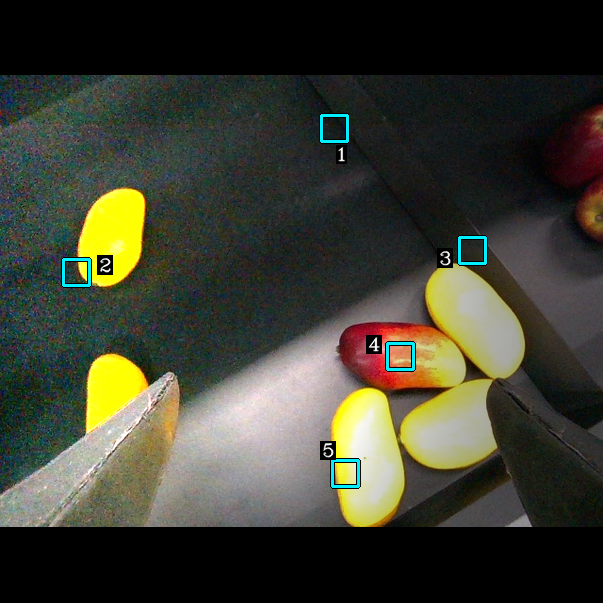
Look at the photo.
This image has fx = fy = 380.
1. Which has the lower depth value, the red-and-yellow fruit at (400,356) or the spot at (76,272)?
red-and-yellow fruit at (400,356)
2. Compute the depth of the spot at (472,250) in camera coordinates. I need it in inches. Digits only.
15.1
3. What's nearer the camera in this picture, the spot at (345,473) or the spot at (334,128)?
spot at (345,473)
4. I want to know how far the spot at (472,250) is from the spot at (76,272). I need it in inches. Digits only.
18.1
